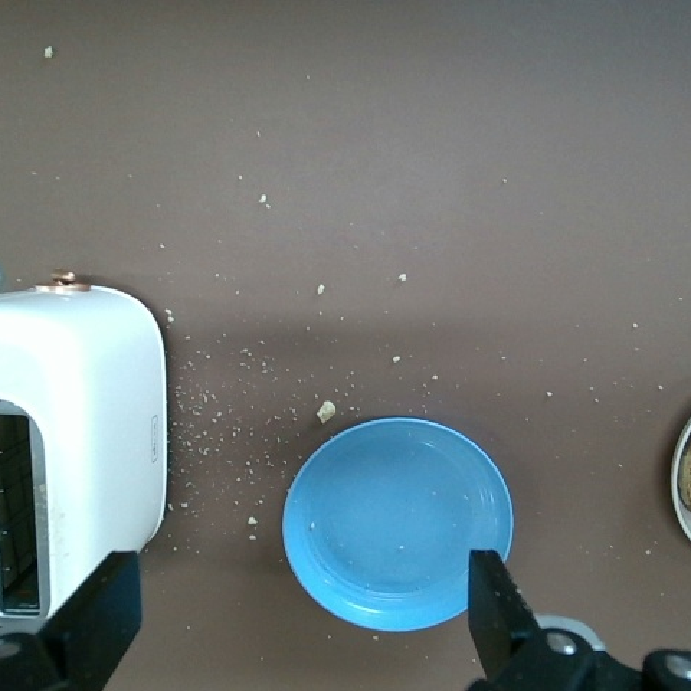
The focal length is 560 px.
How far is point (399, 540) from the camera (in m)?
0.502
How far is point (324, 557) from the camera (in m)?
0.503
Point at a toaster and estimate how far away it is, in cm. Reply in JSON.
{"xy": [46, 375], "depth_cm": 31.4}
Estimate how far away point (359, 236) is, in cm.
46.0
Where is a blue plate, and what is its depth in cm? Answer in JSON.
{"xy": [389, 507], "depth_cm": 49.6}
